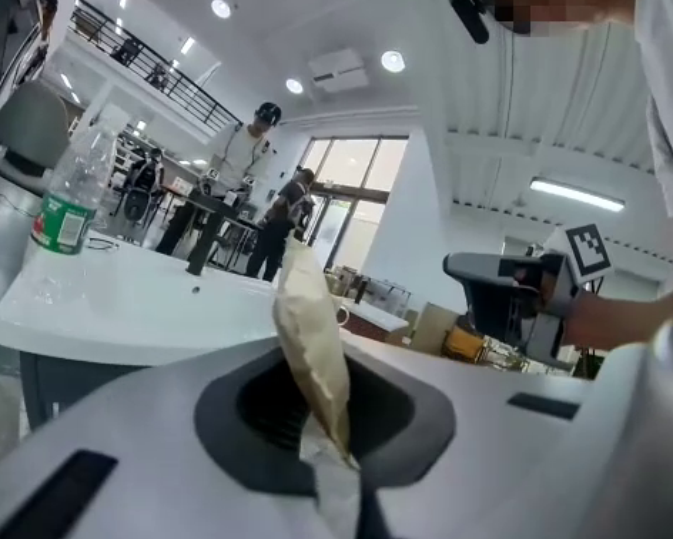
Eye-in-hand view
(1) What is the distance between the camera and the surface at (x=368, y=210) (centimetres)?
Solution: About 486 cm.
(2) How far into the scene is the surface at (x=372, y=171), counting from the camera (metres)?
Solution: About 5.00 m.
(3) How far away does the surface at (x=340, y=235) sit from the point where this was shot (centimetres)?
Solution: About 501 cm.
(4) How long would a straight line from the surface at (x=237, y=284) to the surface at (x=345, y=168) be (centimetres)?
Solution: About 549 cm.
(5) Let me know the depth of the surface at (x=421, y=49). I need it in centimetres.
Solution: About 109 cm.
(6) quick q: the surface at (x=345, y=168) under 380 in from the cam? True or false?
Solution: True.
